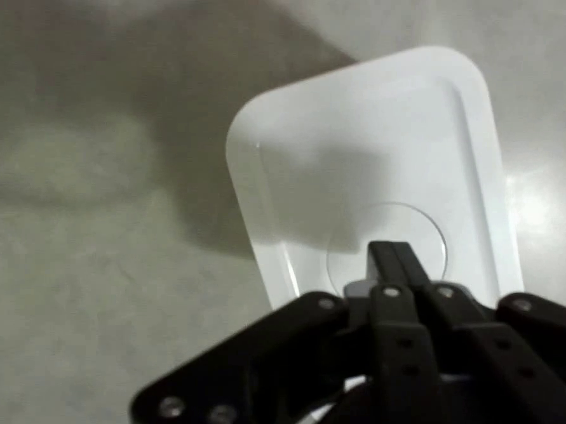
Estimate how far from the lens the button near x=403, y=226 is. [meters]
0.193
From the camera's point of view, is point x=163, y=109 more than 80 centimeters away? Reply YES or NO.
NO
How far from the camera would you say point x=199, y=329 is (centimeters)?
39.4
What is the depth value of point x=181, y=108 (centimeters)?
34.9
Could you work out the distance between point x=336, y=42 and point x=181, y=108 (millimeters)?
121
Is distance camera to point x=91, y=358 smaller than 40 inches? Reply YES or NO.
YES
